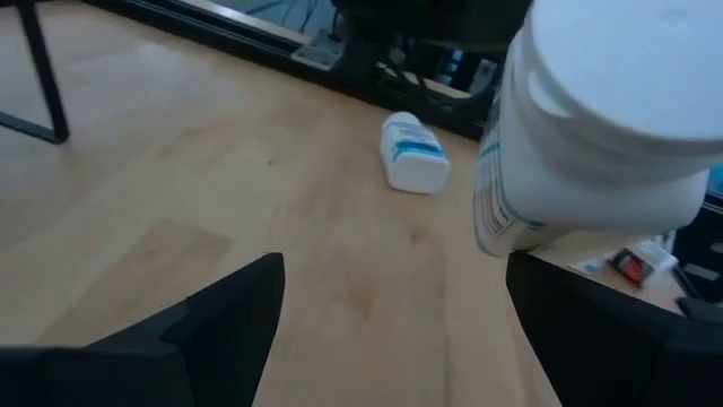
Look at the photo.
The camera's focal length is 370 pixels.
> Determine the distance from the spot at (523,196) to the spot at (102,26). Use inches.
Close to 20.4 in.
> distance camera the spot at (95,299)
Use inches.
Close to 6.9 in.
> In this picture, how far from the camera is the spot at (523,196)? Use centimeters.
I'd estimate 7.9 cm.
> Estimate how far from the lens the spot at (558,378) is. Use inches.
It's roughly 3.3 in from the lens.
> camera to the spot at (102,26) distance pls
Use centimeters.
It's roughly 41.5 cm from the lens.
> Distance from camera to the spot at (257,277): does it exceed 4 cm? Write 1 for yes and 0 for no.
1
